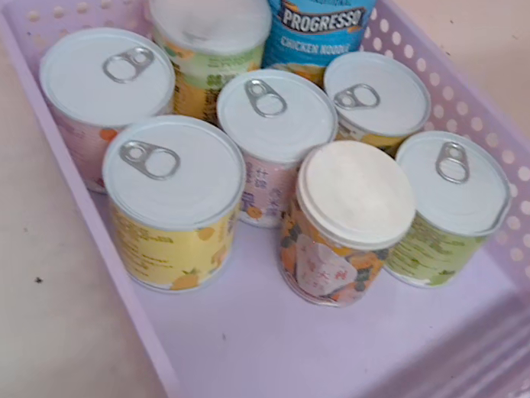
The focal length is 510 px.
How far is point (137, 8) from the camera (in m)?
0.34
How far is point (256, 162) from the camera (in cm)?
29.9
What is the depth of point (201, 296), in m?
0.30
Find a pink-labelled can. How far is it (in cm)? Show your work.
Location: (273, 109)
Edges: (242, 153), (335, 133)
Size in the image = sqrt((335 - 242)**2 + (153 - 133)**2) = 95 px
Real size ~ 5.9 cm
Depth = focal length * real size / size in the image = 510 * 5.9 / 95 = 31.7 cm
